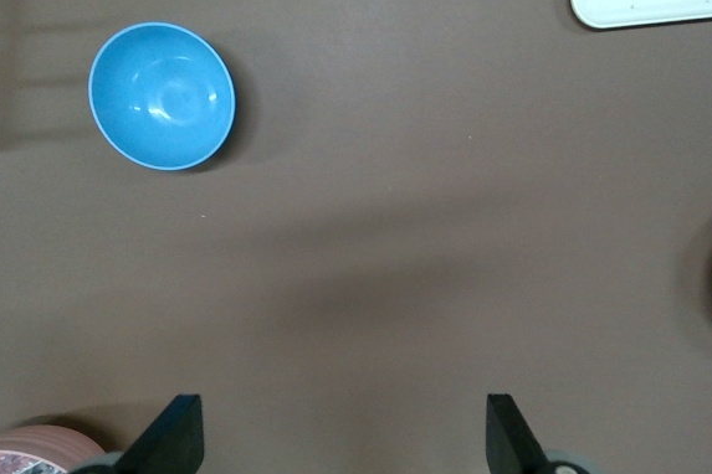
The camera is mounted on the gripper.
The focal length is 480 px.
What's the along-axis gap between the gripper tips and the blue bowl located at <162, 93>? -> About 34cm along the axis.
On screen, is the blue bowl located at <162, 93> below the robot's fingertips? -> No.
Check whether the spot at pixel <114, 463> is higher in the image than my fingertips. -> No.
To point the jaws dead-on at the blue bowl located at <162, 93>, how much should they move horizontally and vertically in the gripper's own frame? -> It's 21cm to the left and 17cm up in the gripper's frame.
